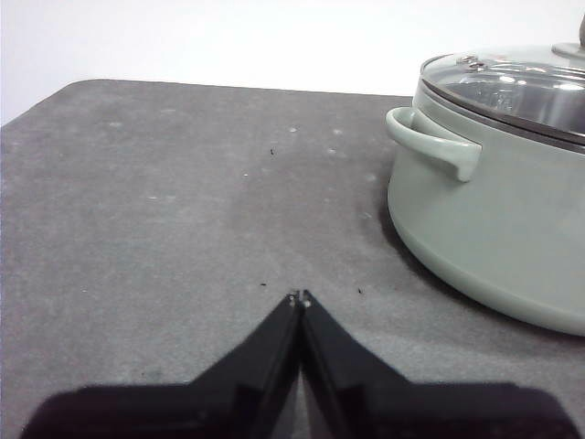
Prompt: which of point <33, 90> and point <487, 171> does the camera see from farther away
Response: point <33, 90>

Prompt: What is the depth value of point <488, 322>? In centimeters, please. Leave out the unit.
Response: 29.3

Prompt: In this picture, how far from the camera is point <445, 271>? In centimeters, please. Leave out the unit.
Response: 29.6

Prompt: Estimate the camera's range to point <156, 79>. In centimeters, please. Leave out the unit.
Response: 74.0

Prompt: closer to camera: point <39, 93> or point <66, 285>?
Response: point <66, 285>

